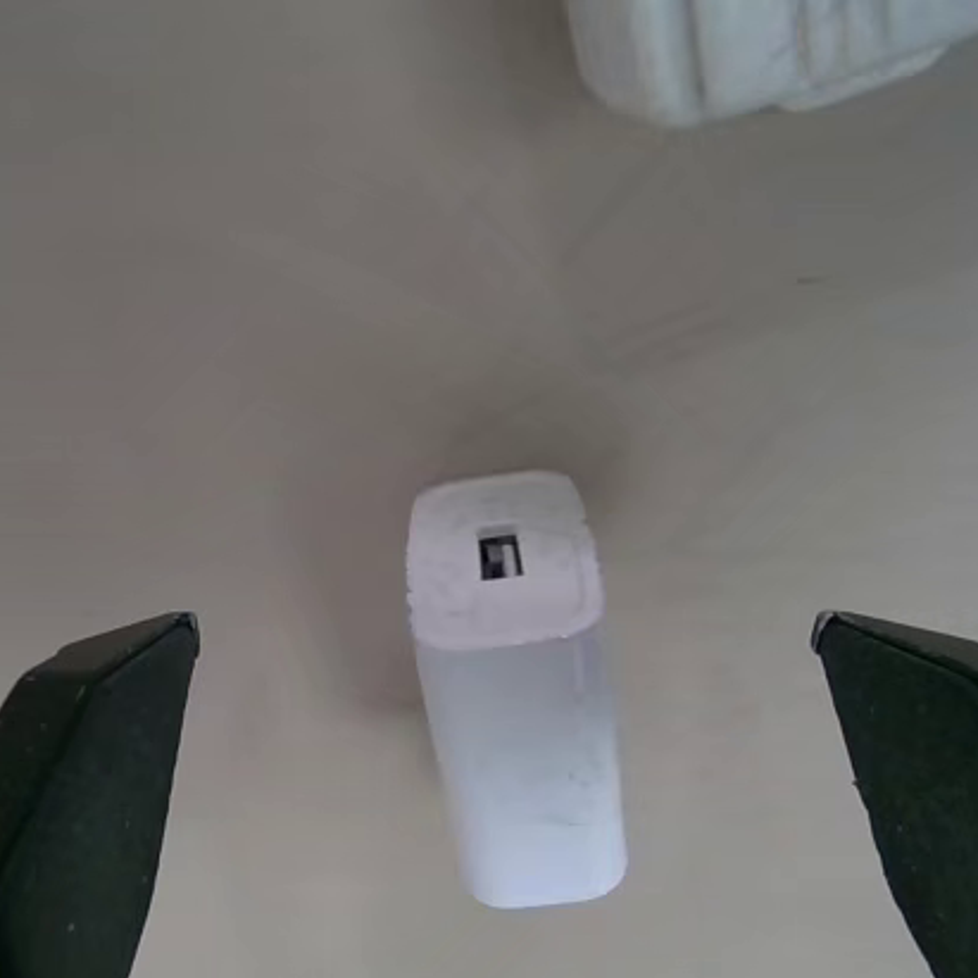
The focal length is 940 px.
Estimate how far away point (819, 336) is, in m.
0.12
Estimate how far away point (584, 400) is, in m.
0.13
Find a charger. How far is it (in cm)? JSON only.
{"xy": [517, 681], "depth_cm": 11.2}
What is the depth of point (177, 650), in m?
0.10
